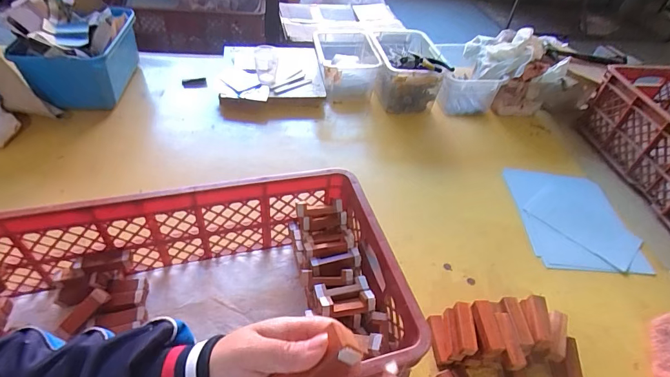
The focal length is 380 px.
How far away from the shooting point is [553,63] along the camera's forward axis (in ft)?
3.452

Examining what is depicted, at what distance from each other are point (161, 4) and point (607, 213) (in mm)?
1695

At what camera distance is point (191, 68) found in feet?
3.736

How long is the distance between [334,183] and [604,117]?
2.810ft

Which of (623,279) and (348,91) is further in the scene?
(348,91)

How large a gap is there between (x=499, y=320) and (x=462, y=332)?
0.057 m

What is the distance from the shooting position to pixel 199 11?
4.724 ft

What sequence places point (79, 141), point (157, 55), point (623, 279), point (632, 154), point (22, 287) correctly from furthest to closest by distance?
point (157, 55)
point (632, 154)
point (79, 141)
point (623, 279)
point (22, 287)

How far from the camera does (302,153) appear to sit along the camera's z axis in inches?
35.71

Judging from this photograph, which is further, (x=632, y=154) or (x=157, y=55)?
(x=157, y=55)

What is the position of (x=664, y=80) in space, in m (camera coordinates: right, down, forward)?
(0.931, -0.305, 1.060)

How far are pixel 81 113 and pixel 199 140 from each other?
29.2 cm

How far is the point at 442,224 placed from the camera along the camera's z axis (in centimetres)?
78.8

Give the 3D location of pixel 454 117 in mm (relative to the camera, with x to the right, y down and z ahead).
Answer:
(346, -207, 1090)

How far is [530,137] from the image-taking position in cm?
105.1

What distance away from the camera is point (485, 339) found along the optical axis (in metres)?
0.545

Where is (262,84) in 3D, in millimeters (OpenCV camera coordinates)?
(-200, -287, 1034)

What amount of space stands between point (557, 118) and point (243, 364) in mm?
1240

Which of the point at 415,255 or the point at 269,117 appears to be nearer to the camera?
the point at 415,255

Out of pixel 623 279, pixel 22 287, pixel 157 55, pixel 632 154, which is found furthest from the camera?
pixel 157 55

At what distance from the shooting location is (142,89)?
1038 millimetres

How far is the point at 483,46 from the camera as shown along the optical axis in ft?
3.712

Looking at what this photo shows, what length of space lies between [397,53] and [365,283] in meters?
0.807
